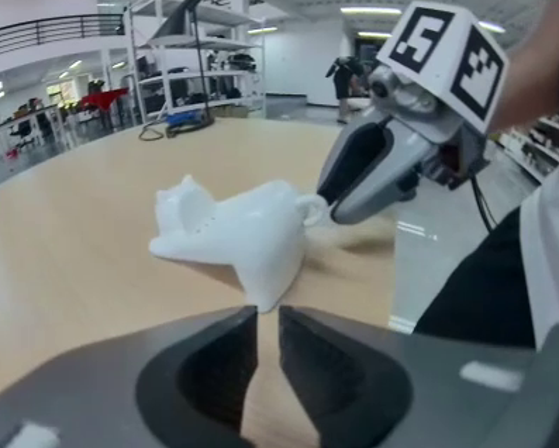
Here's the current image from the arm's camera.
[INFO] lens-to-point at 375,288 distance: 17 centimetres
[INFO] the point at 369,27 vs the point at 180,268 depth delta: 440 centimetres
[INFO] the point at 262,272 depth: 15 centimetres
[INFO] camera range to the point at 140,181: 33 centimetres
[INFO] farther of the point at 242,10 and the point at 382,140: the point at 242,10
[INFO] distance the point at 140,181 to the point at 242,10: 409 centimetres
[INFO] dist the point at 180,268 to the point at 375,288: 17 centimetres
